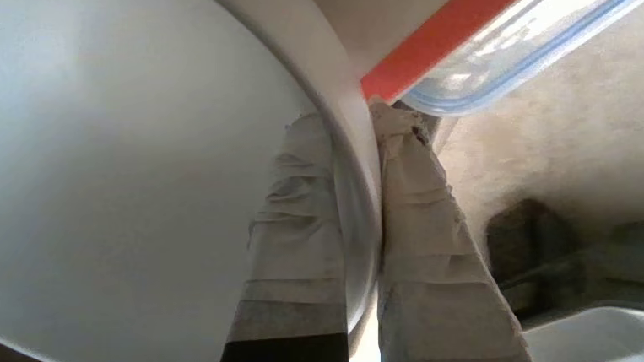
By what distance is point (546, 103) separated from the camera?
24.42 inches

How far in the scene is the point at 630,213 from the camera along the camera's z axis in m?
0.648

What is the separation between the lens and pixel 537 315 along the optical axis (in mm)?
488

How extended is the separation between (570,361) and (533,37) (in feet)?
1.029

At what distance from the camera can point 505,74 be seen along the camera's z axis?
1.051 ft

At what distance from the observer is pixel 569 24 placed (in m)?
0.294

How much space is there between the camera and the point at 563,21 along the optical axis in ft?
0.966

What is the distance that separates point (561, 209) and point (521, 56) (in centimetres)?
42.2

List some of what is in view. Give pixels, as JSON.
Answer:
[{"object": "dish", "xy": [21, 125]}]

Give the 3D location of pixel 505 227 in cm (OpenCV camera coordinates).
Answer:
(21.7, 5.4, 64.8)

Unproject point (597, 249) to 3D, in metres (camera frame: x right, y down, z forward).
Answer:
(0.251, 0.062, 0.499)

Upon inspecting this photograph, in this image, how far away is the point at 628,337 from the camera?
44.7 cm

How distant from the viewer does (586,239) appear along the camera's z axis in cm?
68.4

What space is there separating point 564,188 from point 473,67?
15.82 inches
